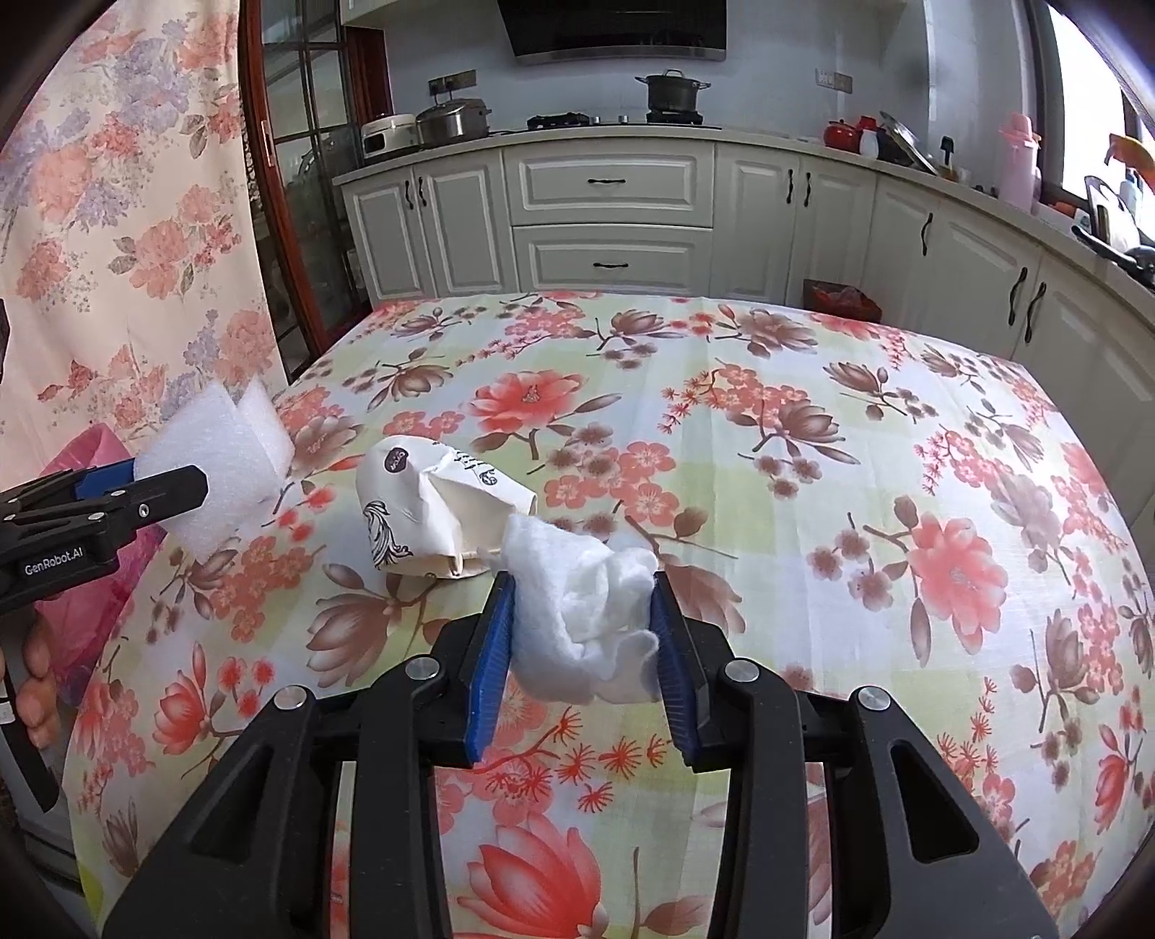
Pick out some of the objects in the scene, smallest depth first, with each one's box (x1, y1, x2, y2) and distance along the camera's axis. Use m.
1. silver rice cooker: [417, 98, 492, 147]; 1.280 m
2. black gas stove: [528, 112, 593, 131]; 1.288 m
3. silver rice cooker: [362, 114, 419, 160]; 1.370 m

